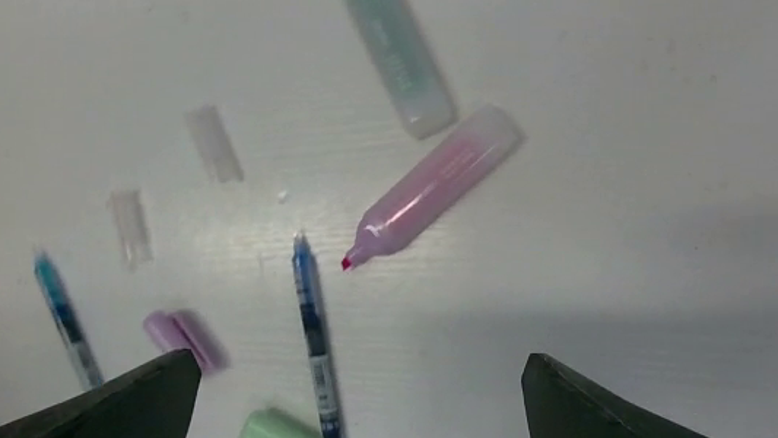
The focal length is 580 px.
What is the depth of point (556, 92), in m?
0.26
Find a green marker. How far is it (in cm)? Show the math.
Position in the image: (390, 34)
Opposite edges: (367, 50), (416, 27)
Span in the image = sqrt((416 - 367)^2 + (50 - 27)^2) = 54 px
True span ≈ 2.5 cm
Distance from the camera = focal length * true span / span in the image = 580 * 2.5 / 54 = 26.9 cm
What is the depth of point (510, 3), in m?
0.26
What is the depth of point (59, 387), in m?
0.34
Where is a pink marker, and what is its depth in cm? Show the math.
Position in the image: (488, 136)
Opposite edges: (345, 269), (508, 118)
Span in the image = sqrt((508 - 345)^2 + (269 - 118)^2) = 222 px
True span ≈ 10.5 cm
Distance from the camera = focal length * true span / span in the image = 580 * 10.5 / 222 = 27.4 cm
